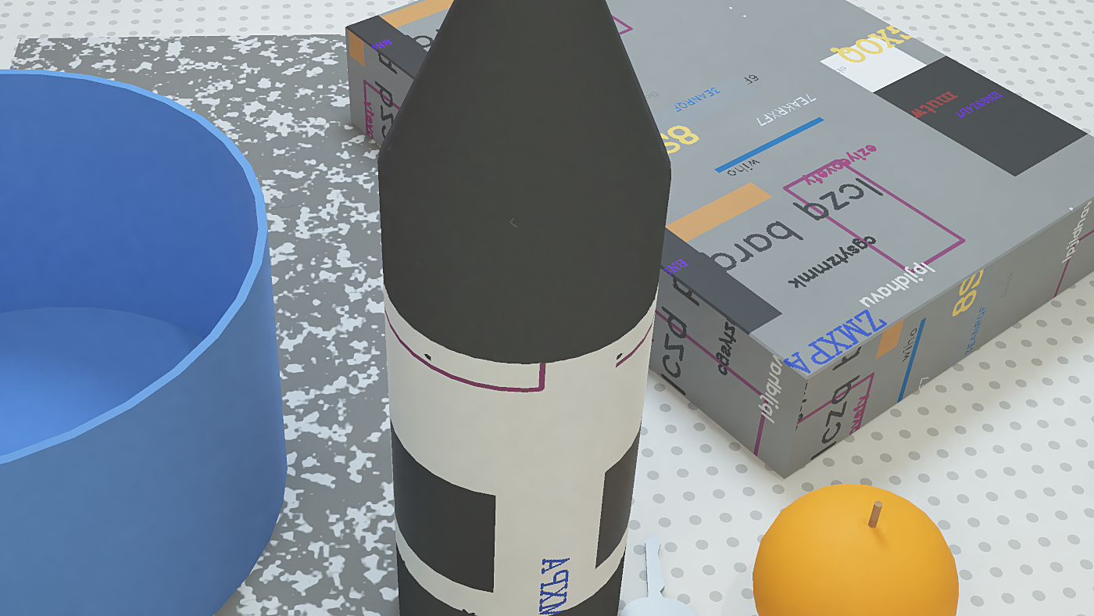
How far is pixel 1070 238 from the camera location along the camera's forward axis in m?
0.595

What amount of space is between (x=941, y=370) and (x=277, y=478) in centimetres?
27.0

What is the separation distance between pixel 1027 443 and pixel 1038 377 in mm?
40

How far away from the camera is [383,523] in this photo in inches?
20.25

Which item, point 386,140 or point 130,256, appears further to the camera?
point 130,256

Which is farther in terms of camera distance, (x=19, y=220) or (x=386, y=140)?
(x=19, y=220)

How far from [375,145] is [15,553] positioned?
0.328 meters

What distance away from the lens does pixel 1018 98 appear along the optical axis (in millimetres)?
641

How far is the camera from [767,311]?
526mm

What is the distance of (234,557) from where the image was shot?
0.479 m

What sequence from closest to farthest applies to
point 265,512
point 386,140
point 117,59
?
point 386,140 < point 265,512 < point 117,59

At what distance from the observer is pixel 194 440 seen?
0.427 metres

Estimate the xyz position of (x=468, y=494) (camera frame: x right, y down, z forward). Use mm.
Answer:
(-22, 53, 401)

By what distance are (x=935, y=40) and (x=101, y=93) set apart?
46.5 cm

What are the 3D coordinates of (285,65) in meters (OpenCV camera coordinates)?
(-0.135, -0.126, 0.736)

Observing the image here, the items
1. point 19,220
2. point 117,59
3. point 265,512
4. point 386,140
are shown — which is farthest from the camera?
point 117,59

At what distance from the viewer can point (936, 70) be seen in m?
0.655

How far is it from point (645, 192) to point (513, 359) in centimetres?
5.4

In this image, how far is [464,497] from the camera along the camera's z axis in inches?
15.86

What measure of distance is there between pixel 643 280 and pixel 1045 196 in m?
0.287

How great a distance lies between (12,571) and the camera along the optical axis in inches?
16.01

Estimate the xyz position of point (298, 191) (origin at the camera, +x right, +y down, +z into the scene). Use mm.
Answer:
(-115, -54, 657)
